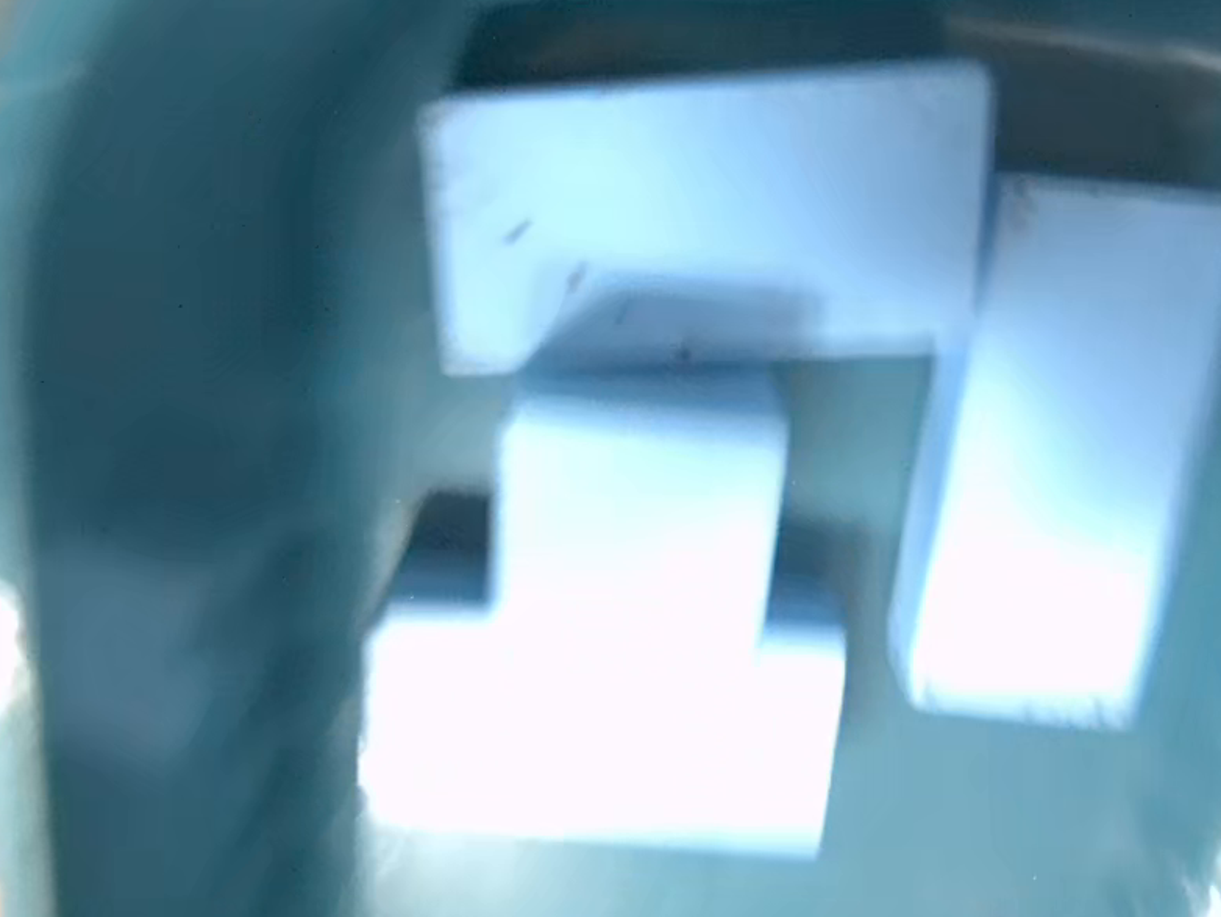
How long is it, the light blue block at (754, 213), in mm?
61
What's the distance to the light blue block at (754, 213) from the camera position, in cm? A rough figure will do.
12
